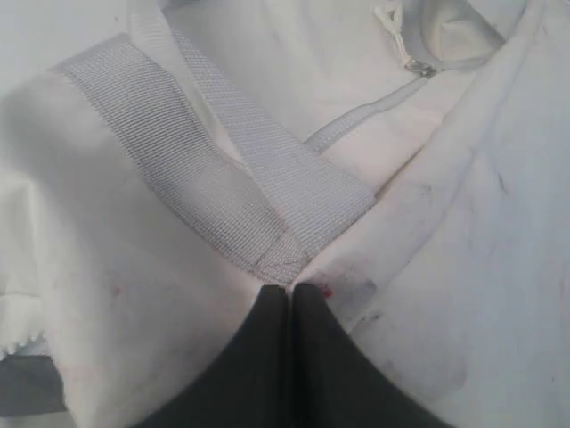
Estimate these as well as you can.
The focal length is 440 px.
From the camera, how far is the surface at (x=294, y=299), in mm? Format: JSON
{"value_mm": 106}
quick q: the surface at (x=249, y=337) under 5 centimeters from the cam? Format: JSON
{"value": false}
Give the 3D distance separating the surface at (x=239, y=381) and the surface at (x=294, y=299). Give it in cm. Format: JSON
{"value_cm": 3.6}
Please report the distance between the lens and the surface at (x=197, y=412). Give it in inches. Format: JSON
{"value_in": 2.4}
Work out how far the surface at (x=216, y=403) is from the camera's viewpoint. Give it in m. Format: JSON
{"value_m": 0.065}
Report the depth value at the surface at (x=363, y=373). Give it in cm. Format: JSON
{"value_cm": 7.6}
